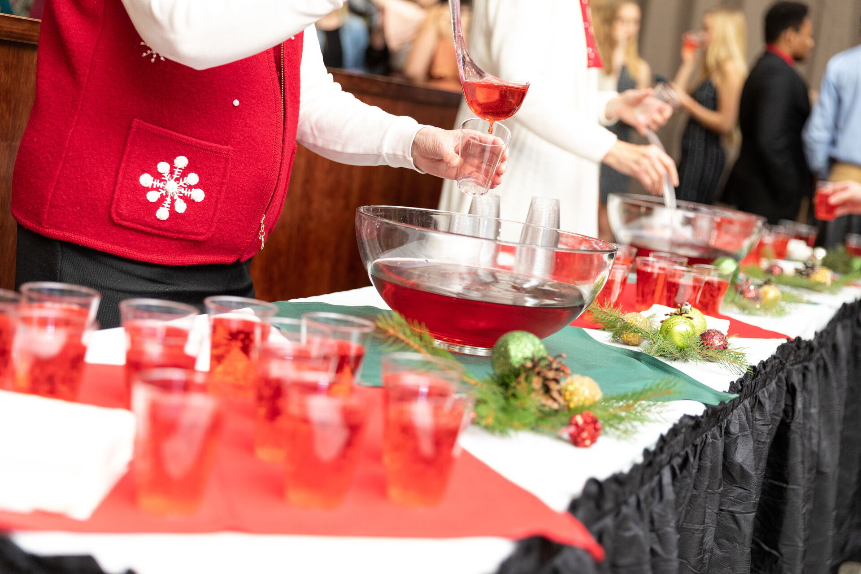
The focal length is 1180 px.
For the clear plastic cup at pixel column 422, row 425, the width is 6.6 centimetres.
Of the clear plastic cup at pixel column 422, row 425 and the glass punch bowl at pixel column 480, row 273, the one in front from the camera's view is the clear plastic cup.
End to end, the clear plastic cup at pixel column 422, row 425 spans about 12.4 centimetres.
